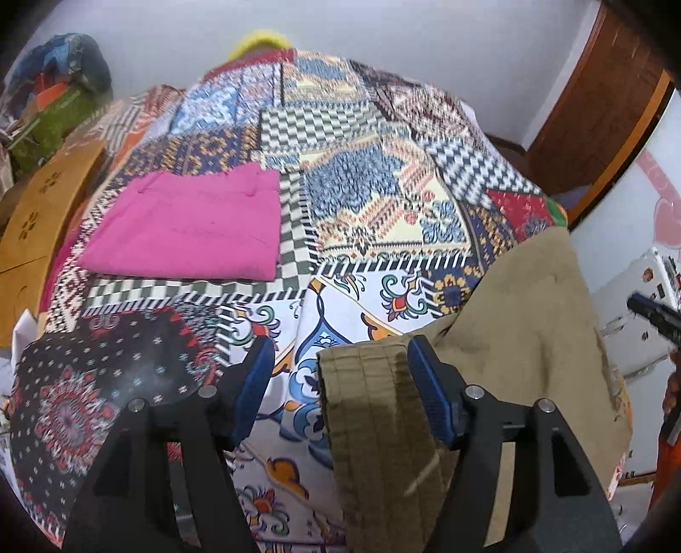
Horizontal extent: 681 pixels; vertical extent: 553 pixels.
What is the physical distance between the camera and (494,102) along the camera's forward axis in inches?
54.74

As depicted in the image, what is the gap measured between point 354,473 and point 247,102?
1.750 ft

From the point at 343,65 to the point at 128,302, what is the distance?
66.3cm

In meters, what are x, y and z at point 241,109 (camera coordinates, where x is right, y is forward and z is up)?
(-0.177, 0.375, 0.295)

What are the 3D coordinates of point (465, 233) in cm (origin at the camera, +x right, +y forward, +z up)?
(13.2, 25.3, 4.4)

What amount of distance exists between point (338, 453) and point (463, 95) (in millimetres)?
2000

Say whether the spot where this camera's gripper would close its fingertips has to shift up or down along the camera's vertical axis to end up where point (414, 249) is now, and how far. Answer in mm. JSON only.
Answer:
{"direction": "up", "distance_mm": 58}

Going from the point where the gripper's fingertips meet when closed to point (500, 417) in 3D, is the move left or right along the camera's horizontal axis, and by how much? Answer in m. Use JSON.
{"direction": "right", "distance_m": 0.047}

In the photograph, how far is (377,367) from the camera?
0.12m

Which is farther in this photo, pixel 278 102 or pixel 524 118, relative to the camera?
pixel 524 118

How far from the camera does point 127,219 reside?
224 millimetres

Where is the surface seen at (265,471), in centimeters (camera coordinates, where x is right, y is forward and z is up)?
(-5.2, 13.6, -13.5)

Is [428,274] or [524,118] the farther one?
[524,118]

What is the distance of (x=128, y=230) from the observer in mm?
217

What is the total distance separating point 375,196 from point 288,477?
0.25 metres

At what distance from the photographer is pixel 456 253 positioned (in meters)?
0.25

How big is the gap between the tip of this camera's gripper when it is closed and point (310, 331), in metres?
0.06

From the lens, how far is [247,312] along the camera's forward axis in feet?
0.69

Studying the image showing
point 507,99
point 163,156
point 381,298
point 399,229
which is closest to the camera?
point 381,298

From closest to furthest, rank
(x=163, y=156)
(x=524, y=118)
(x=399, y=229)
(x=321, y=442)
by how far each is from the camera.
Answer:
(x=321, y=442), (x=399, y=229), (x=163, y=156), (x=524, y=118)

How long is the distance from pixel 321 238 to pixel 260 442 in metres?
0.19

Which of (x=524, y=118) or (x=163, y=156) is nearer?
(x=163, y=156)

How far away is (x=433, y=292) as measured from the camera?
0.761 ft

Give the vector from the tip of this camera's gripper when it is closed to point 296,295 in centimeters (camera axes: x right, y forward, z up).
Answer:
(-3.9, 10.0, 1.6)

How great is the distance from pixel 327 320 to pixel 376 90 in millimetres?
475

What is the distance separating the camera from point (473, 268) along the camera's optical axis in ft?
0.80

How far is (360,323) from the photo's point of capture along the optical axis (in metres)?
0.20
